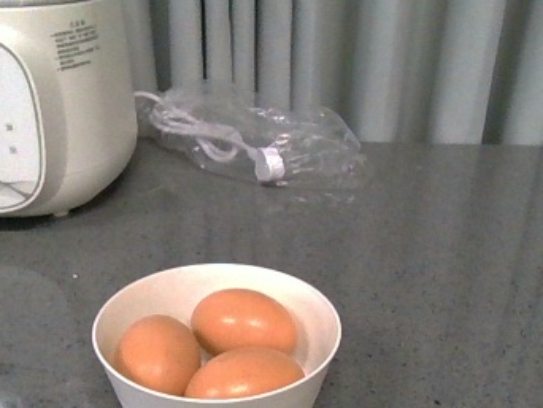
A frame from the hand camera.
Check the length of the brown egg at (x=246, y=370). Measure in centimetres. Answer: 5.0
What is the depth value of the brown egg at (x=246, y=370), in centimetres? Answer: 27.6
